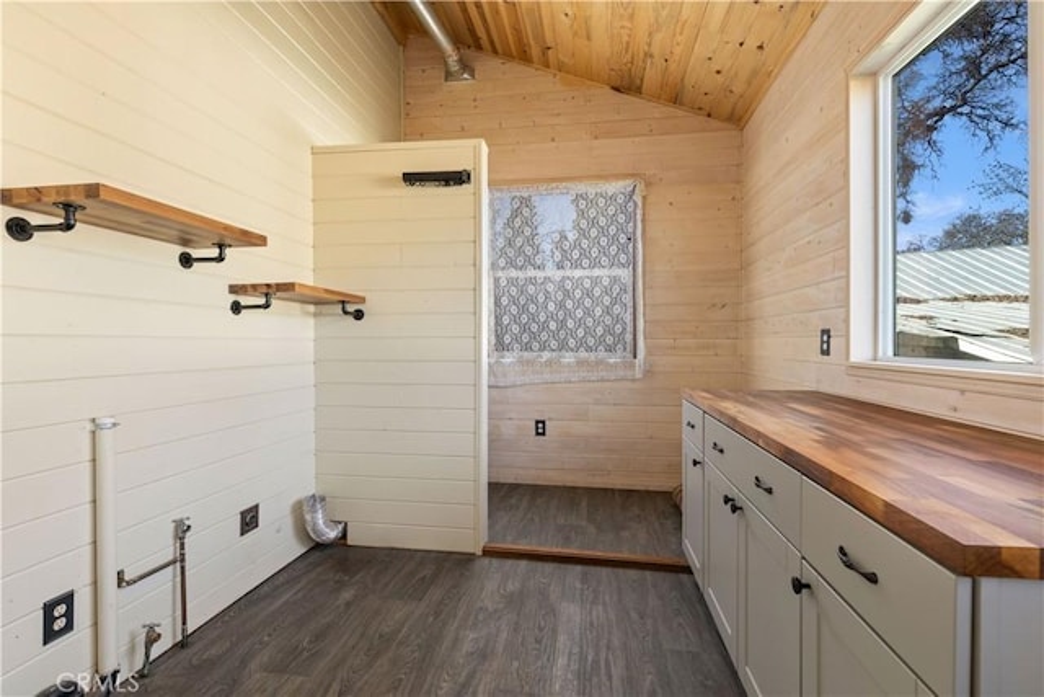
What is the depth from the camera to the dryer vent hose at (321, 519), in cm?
248.8
